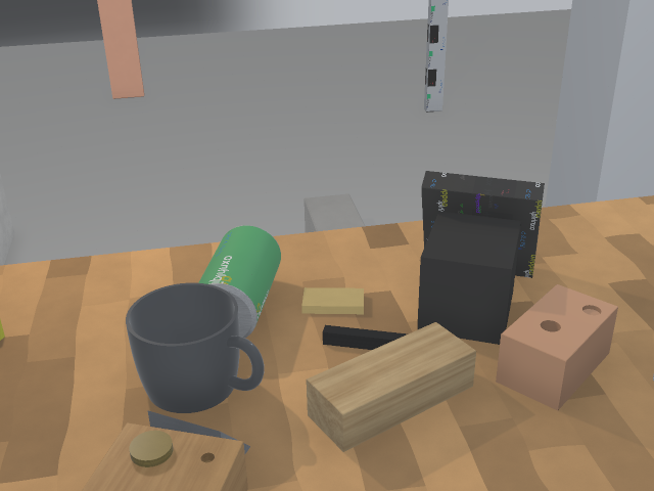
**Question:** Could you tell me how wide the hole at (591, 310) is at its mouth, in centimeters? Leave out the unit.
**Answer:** 1.6

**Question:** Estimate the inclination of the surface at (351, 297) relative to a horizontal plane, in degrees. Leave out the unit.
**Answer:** 0

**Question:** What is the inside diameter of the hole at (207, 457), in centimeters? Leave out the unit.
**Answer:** 1.0

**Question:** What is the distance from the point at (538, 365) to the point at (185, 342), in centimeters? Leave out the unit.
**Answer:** 31.3

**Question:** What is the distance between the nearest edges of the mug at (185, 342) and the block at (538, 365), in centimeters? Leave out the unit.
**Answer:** 20.1

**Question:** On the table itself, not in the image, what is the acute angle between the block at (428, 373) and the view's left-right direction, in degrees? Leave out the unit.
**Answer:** 34

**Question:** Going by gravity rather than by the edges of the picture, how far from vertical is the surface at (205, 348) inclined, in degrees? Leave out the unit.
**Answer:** 0

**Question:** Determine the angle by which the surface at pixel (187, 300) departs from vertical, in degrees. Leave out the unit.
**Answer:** 1

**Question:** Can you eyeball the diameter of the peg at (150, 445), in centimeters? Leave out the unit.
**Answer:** 3.0

